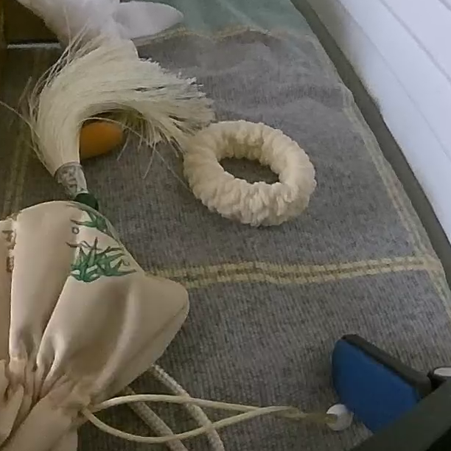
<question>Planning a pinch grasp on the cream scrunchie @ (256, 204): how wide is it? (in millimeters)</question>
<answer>47 millimeters</answer>
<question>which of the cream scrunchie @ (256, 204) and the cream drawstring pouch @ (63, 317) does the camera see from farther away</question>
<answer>the cream scrunchie</answer>
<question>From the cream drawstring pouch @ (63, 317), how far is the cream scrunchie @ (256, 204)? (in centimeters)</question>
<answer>7.9 centimeters</answer>
